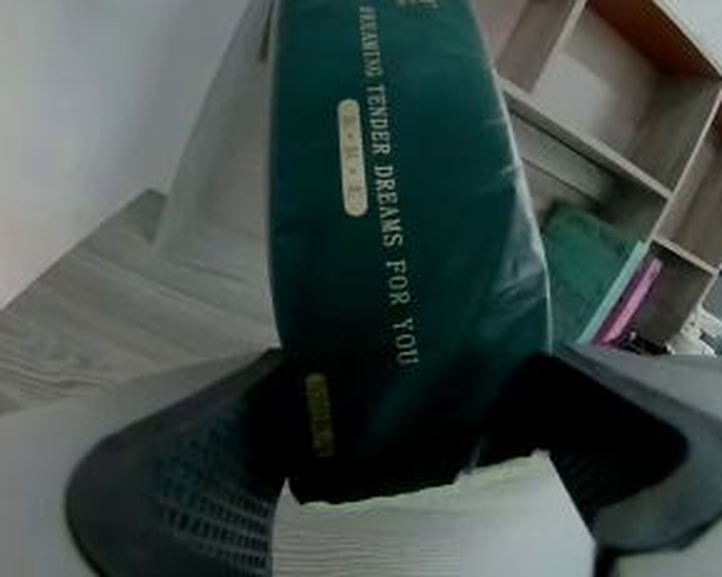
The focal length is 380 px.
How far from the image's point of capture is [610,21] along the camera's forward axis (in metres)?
0.394

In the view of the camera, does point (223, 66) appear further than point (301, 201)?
Yes

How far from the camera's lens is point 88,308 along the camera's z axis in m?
0.297

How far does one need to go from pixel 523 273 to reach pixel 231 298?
35.4 cm

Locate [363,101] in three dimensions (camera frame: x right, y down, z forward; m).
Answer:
(0.000, -0.052, 0.096)

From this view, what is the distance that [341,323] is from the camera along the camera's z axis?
102 mm

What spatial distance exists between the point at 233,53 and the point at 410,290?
32.2 cm

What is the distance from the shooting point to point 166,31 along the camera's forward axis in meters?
0.381

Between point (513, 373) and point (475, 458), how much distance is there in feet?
0.087

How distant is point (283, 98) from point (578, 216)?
1.841 feet

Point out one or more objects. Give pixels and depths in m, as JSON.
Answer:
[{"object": "green pack", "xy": [395, 211], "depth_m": 0.099}]

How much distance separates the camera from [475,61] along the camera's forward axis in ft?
0.322

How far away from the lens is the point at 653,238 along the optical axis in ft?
1.552

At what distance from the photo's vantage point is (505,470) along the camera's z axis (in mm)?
110

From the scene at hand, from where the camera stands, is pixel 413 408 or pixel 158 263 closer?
pixel 413 408

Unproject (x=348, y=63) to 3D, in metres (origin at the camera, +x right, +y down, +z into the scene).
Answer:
(-0.005, -0.064, 0.096)

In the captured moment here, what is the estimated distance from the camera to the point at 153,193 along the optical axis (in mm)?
486

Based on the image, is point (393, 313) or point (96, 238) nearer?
point (393, 313)
